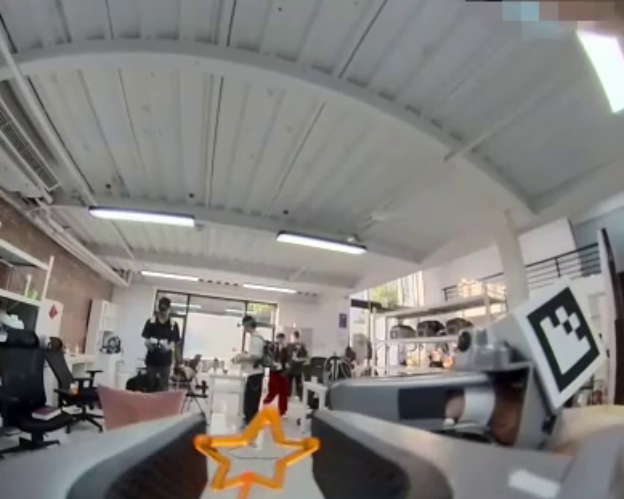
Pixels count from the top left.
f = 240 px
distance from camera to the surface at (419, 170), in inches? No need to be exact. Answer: Roughly 92 in from the viewpoint.
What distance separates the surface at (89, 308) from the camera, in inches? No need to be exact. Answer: Estimated at 139 in.
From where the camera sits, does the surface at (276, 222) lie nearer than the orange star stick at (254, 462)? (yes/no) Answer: No.
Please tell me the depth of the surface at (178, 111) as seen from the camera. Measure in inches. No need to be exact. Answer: The camera is 63 in from the surface at (178, 111).
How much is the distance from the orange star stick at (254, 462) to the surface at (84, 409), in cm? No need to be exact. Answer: roughly 212 cm
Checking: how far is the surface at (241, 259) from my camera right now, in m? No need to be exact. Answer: The camera is 4.47 m from the surface at (241, 259).
